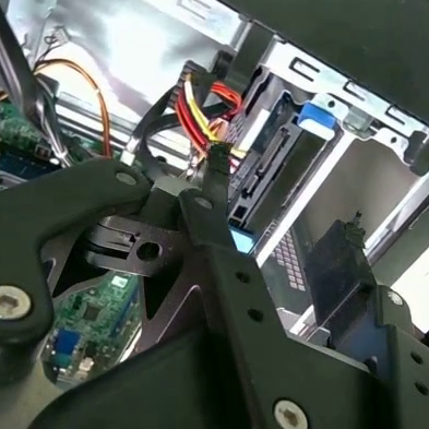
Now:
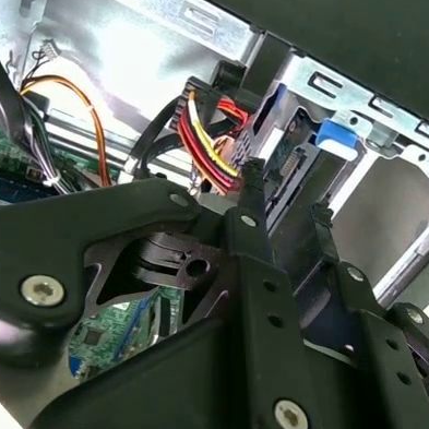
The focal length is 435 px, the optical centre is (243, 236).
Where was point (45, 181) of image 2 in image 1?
[52, 159]
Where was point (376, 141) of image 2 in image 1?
[353, 124]
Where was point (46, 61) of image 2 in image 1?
[57, 46]
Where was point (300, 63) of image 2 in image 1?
[282, 49]
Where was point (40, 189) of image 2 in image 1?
[47, 166]
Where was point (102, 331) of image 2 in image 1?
[100, 307]
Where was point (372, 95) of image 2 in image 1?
[346, 80]
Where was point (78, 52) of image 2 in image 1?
[87, 39]
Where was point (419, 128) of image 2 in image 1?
[389, 111]
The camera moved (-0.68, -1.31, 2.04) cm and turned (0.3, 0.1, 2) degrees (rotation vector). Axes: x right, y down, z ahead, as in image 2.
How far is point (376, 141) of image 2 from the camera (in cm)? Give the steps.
Same point in image 1: (353, 124)
Lens distortion: small
Without the rotation = (353, 124) rotated by (-0.3, -0.1, -2) degrees = (348, 123)
Disparity in x = 348 - 376 = -28 px
Pixels from centre = 348 - 243 = 105 px
Depth = (focal length * move right - pixels from centre * move ahead) / disparity = (435 * (-0.68) - 105 * 2.04) / (-28) = (-295.8 - 214.2) / (-28) = -510 / (-28) = 18.2 cm
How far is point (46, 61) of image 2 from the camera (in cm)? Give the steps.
Same point in image 1: (57, 46)
Lens distortion: small
Without the rotation = (57, 46) rotated by (-0.3, -0.1, -2) degrees = (50, 55)
Disparity in y = 55 - 61 = -6 px, too small to triangulate
Estimated depth ≈ 28.4 cm
